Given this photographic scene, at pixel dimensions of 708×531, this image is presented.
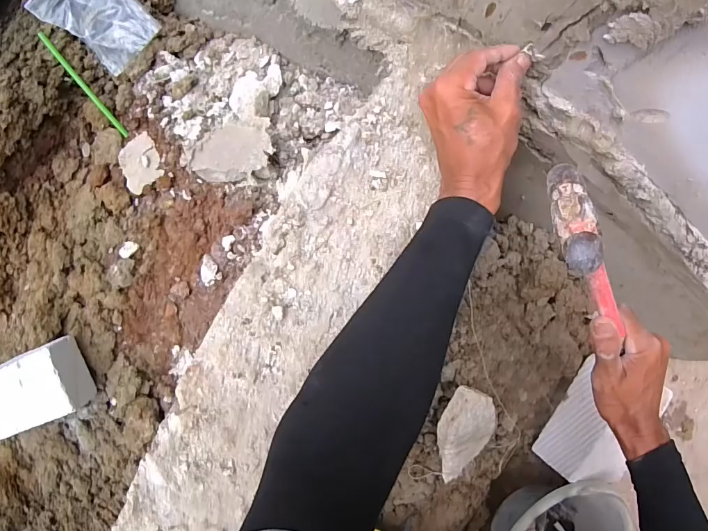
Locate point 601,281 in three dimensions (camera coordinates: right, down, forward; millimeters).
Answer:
(179, 8, 275)

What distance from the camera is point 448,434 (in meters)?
0.481

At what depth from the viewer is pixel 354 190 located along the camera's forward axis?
0.382 meters

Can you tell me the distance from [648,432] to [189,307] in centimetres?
53.6

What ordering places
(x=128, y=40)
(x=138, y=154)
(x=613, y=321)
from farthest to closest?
1. (x=138, y=154)
2. (x=128, y=40)
3. (x=613, y=321)

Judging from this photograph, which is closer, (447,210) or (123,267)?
(447,210)

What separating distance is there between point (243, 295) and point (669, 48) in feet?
1.329

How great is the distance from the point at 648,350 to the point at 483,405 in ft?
0.806

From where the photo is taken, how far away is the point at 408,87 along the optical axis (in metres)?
0.391

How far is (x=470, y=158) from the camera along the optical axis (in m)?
0.325

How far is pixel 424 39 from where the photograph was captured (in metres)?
0.383

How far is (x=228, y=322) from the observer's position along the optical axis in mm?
363

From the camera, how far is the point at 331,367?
27.7 centimetres

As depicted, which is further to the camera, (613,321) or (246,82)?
(246,82)

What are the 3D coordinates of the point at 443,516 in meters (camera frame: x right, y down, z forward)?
(0.127, 0.379, 0.555)

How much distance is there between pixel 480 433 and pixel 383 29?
49.8cm

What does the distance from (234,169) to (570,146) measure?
15.15 inches

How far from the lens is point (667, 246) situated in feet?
1.320

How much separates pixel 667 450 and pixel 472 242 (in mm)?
277

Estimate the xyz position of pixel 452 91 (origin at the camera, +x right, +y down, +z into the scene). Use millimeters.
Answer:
(73, -140, 313)

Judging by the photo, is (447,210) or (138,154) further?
(138,154)

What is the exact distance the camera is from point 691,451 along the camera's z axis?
0.736m

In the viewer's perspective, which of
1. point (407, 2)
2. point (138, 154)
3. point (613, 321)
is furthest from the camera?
point (138, 154)
